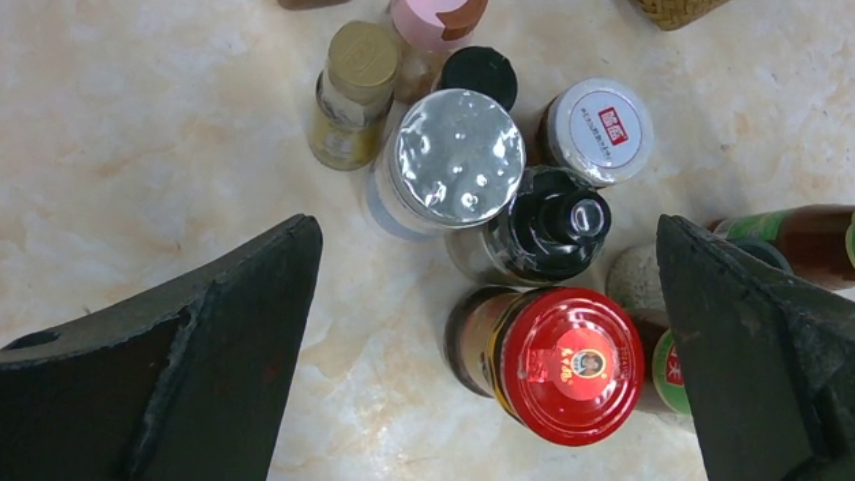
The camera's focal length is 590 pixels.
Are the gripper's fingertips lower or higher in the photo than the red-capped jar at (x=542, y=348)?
In the photo, the gripper's fingertips appear higher than the red-capped jar at (x=542, y=348).
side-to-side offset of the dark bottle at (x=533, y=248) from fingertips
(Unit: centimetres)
Looks like 2.3 centimetres right.
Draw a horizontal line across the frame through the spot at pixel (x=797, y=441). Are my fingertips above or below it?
The fingertips appear above the spot at pixel (x=797, y=441) in the frame.
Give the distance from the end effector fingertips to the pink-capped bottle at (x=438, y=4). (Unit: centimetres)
Estimated at 18.2 centimetres.
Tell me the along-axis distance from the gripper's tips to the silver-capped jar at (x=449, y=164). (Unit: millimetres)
Estimated 71 millimetres.
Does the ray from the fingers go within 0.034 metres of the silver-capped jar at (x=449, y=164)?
no
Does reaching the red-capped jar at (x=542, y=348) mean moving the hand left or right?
I'm going with right.
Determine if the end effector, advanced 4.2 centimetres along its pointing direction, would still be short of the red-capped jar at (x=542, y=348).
no
